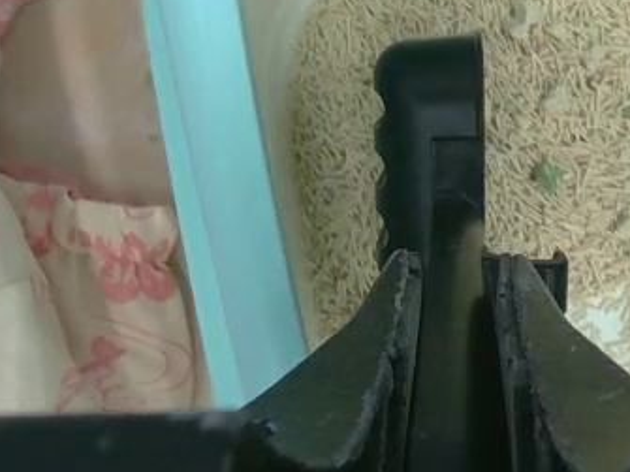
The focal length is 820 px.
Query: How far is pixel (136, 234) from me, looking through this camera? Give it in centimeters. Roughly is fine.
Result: approximately 32 cm
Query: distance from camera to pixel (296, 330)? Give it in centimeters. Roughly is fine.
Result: approximately 17 cm
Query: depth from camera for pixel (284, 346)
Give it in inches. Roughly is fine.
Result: approximately 7 in
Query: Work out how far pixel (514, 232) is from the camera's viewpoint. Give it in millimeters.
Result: approximately 314 mm
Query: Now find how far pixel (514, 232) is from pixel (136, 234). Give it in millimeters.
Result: approximately 143 mm
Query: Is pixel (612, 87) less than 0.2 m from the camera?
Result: no
